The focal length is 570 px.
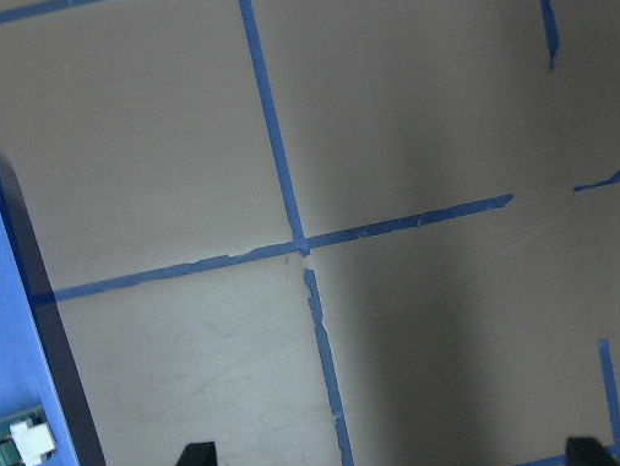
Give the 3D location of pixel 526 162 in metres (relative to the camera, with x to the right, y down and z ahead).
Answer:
(0.185, -0.060, 0.475)

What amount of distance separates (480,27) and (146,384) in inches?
16.50

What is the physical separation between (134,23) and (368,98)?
0.203 metres

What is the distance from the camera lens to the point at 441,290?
1.597 ft

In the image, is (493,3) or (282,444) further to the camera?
(282,444)

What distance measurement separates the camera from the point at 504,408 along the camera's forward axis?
0.492 metres

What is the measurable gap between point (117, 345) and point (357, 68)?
31.5cm

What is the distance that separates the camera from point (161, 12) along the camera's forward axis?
1.574 feet

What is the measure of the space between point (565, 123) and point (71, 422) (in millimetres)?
502

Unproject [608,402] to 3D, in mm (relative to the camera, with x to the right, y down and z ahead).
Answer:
(266, 152, 488)

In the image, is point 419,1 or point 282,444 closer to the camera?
point 419,1

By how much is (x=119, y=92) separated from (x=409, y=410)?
369 millimetres

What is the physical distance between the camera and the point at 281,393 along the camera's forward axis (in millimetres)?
500

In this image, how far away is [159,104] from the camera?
0.485 meters

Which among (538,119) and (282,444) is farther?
(282,444)

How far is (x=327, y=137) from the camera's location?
481 millimetres

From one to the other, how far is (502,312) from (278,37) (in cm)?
30.3

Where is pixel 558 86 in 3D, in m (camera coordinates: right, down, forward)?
(0.210, -0.124, 0.470)

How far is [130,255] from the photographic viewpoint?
19.53 inches

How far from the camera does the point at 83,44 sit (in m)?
0.484

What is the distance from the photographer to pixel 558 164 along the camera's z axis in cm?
47.4
